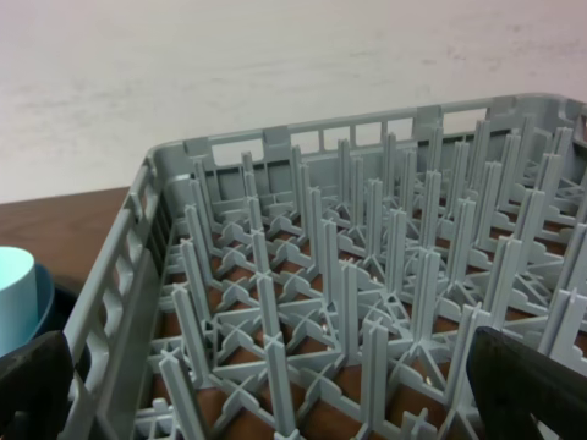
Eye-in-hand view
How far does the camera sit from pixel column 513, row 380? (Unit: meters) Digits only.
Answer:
0.081
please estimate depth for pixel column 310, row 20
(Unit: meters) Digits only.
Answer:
0.523
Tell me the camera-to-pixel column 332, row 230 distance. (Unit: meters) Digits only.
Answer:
0.310
